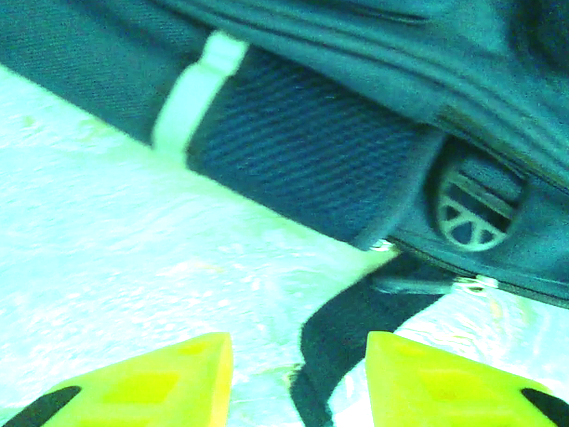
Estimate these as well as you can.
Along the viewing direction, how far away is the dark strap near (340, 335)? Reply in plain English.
Seen from the camera, the dark strap near (340, 335) lies at a depth of 14.7 cm.

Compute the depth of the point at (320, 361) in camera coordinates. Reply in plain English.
The distance from the camera to the point at (320, 361) is 14.6 cm.

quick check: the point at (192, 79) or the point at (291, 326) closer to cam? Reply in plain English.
The point at (192, 79) and the point at (291, 326) differ in depth, and the closer of them is the point at (192, 79).

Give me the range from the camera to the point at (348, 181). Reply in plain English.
The range from the camera to the point at (348, 181) is 12.0 cm.

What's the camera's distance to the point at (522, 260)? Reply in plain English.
From the lens, the point at (522, 260) is about 13.4 cm away.

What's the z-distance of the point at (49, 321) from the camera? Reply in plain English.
Along the camera's viewing axis, the point at (49, 321) is 15.3 cm out.

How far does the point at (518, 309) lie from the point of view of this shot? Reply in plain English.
Measured from the camera, the point at (518, 309) is 16.1 cm away.

